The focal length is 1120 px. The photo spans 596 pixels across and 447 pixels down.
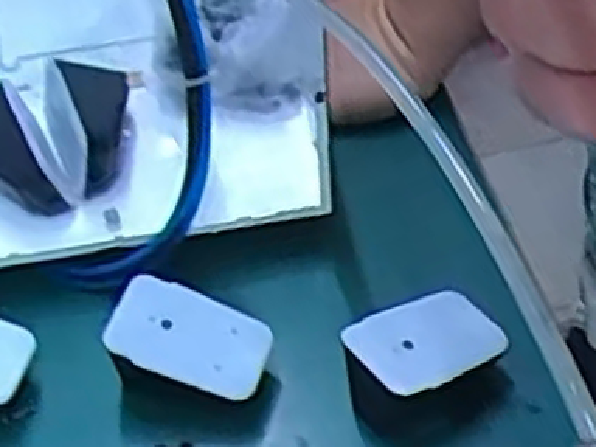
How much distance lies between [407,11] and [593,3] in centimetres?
41.9

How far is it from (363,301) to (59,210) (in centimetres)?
15.9

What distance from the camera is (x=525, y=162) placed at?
0.666m

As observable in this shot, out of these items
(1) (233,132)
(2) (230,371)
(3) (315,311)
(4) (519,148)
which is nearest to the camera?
(2) (230,371)

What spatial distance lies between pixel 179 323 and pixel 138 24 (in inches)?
8.10

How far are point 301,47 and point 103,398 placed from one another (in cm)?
20.9

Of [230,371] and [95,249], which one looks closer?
[230,371]

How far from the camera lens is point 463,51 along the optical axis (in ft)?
2.020

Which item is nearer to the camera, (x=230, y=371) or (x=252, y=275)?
(x=230, y=371)

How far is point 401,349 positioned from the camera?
0.481 metres

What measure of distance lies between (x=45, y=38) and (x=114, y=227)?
6.35 inches

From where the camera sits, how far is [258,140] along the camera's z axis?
60.4 cm

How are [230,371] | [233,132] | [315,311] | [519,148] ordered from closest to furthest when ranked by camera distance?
[230,371]
[315,311]
[233,132]
[519,148]

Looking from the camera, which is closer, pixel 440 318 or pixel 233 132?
pixel 440 318

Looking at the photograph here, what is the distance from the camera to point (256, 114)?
1.986 feet

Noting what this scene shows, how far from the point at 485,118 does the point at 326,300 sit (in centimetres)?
17.3

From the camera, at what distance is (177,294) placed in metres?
0.510

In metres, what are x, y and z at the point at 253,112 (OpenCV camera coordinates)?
(-0.024, -0.060, 0.605)

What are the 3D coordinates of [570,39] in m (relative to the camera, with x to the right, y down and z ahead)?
(0.047, -0.032, 0.194)

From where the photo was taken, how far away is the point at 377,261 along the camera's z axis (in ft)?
1.835

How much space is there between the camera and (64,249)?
0.547 m

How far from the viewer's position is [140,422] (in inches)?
20.00

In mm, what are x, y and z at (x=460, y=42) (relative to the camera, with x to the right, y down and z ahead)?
(88, -98, 611)
